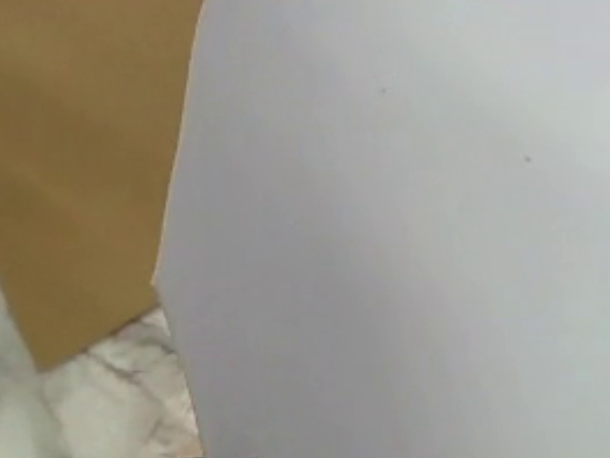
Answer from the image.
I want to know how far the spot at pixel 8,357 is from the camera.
407 millimeters
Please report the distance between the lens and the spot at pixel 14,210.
417 millimeters
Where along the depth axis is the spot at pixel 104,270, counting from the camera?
400 millimeters
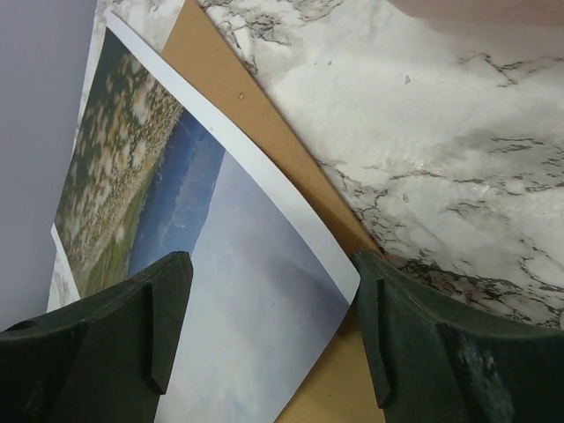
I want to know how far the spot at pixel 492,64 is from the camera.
126 millimeters
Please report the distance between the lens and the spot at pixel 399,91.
150 millimeters
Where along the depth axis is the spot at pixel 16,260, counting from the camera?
495 millimeters
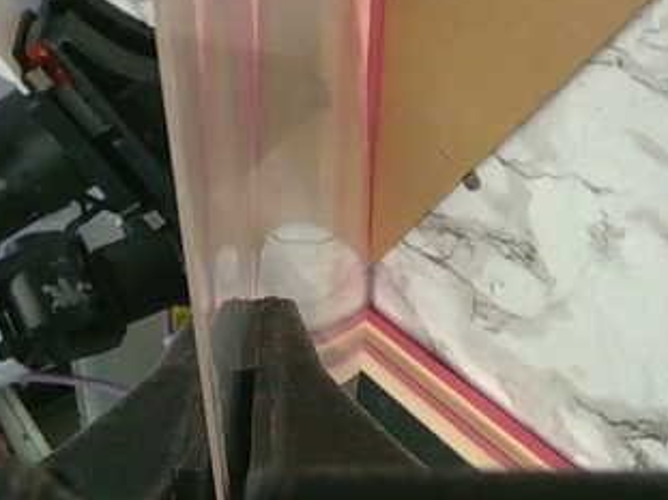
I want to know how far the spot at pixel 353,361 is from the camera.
475 millimeters
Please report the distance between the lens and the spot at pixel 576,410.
365 millimeters
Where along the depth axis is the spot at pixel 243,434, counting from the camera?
87 millimeters
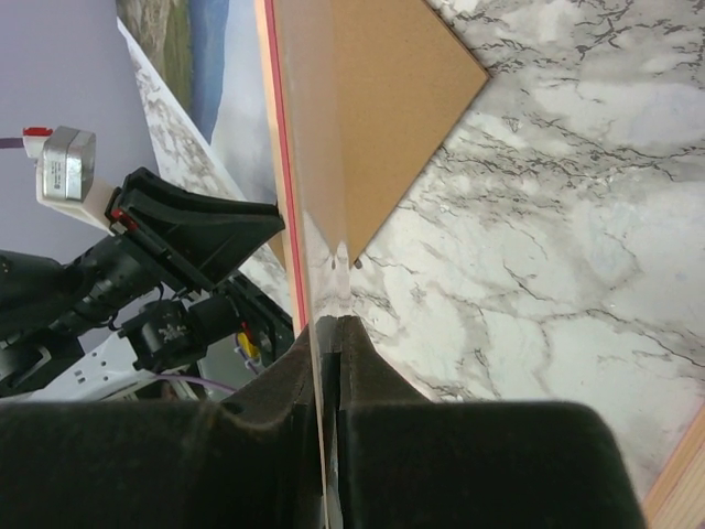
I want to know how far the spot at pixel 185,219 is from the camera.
341 millimeters
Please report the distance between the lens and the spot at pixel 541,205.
215 millimeters
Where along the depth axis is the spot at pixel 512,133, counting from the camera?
212 millimeters
